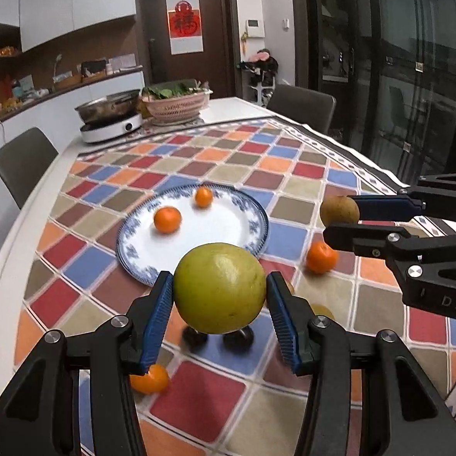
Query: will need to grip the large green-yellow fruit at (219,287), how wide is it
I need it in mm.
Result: 42 millimetres
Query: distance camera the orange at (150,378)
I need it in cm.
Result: 16.1 centimetres
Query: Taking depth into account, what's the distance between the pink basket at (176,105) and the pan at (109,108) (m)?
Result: 0.231 metres
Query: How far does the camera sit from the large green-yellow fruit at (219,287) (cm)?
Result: 9.3 centimetres
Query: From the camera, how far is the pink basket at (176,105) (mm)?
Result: 729 millimetres
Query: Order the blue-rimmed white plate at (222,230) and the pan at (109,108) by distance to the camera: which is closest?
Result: the blue-rimmed white plate
